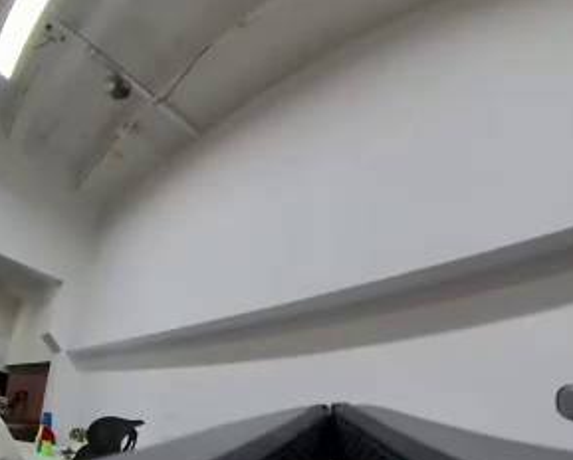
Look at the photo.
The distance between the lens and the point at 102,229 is 3018 millimeters.
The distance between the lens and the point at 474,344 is 694 millimeters.
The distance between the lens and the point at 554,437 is 450 millimeters.
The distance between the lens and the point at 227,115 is 2219 millimeters.
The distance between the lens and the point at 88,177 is 2820 millimeters.
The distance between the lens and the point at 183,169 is 2218 millimeters.
